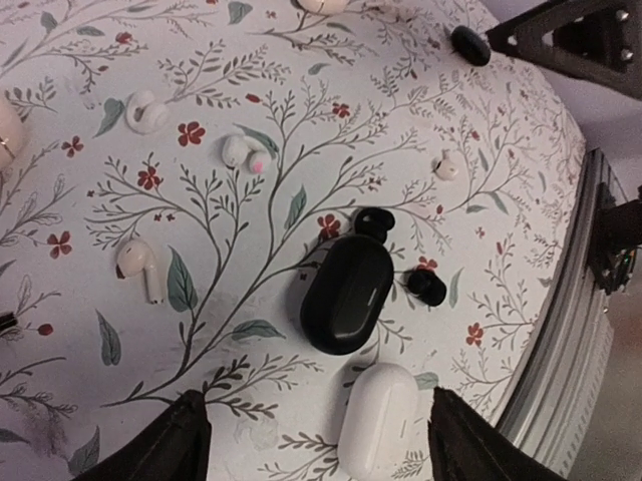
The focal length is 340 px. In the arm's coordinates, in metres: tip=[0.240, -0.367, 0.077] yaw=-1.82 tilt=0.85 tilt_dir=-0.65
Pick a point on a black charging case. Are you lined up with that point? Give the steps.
Black charging case: pixel (351, 286)
Spot straight below the gripper: (259, 384)
Gap right in the image: about 0.038 m
Gap up in the image: about 0.048 m
Image right, in the arm's axes = (cos(yaw), sin(yaw)) = (cos(-1.82), sin(-1.82)) = (-0.247, -0.969)
Image up, in the arm's axes = (-sin(yaw), cos(yaw)) = (0.969, -0.247)
Move = gap right * image right + gap up * image up = 0.038 * (-0.247, -0.969) + 0.048 * (0.969, -0.247) = (0.037, -0.049) m
Target = tip + move = (0.240, -0.367) + (0.037, -0.049) = (0.277, -0.416) m
Length of the move = sqrt(0.037^2 + (-0.049)^2) = 0.061 m
Lined up (within 0.02 m)? 0.061 >= 0.02, so no
